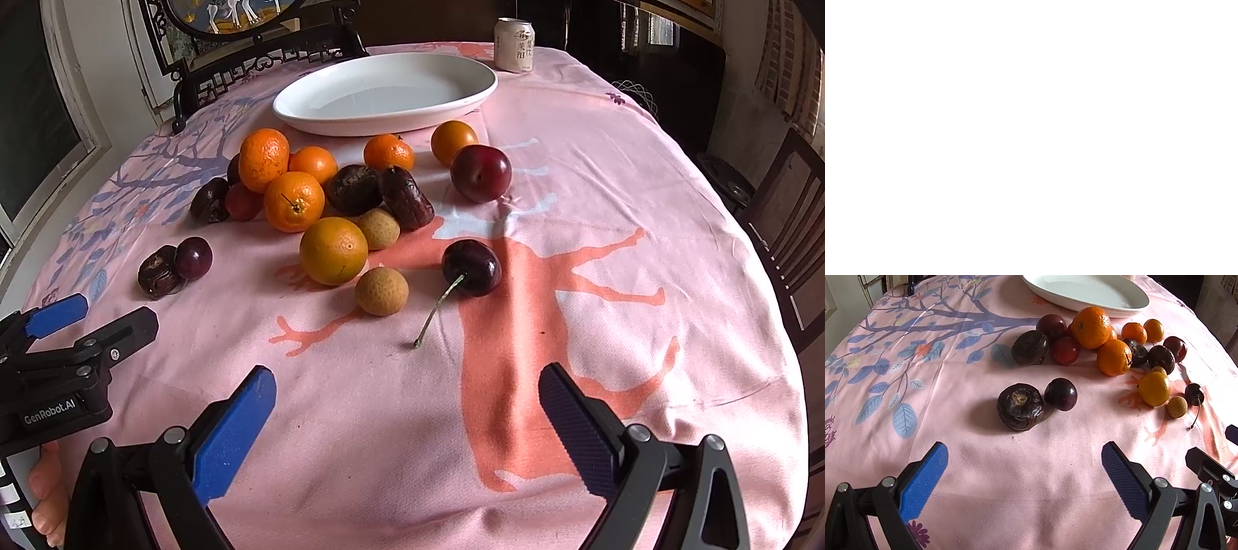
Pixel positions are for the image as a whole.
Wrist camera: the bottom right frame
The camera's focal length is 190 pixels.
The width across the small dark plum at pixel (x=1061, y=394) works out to 0.028 m.
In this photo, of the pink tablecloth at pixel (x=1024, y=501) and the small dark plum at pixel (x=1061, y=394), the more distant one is the small dark plum.
